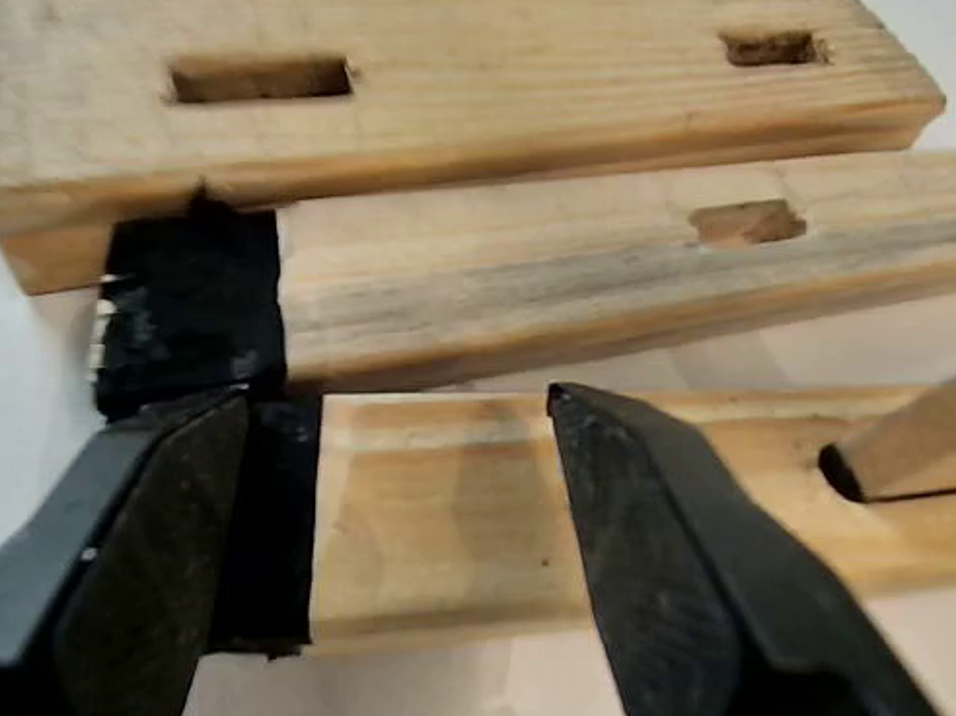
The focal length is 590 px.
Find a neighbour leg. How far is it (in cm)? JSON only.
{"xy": [588, 275], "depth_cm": 12.1}
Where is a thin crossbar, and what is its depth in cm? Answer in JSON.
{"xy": [951, 432], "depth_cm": 9.7}
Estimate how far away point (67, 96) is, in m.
0.109
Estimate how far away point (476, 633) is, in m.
0.096
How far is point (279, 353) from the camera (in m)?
0.104
